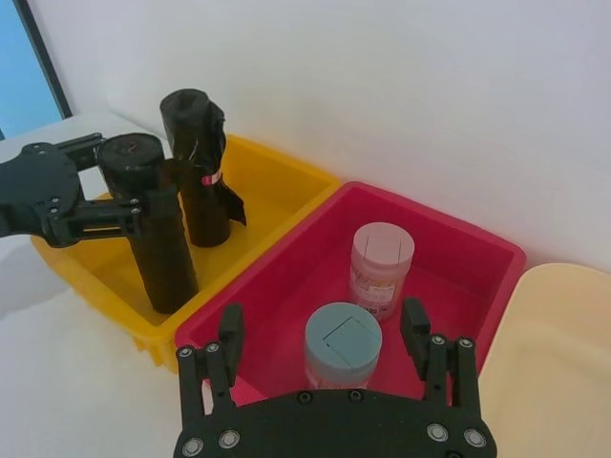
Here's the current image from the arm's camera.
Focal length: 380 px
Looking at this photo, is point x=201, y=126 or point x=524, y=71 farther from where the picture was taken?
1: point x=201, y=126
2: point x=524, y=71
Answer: 1: point x=201, y=126
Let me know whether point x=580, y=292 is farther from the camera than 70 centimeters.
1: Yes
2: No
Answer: 2: No
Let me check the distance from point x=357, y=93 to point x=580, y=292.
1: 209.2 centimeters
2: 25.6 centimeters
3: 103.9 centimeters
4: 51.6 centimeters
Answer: 2: 25.6 centimeters
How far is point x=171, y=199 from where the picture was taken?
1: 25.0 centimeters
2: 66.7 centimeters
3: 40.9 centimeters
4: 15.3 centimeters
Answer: 1: 25.0 centimeters
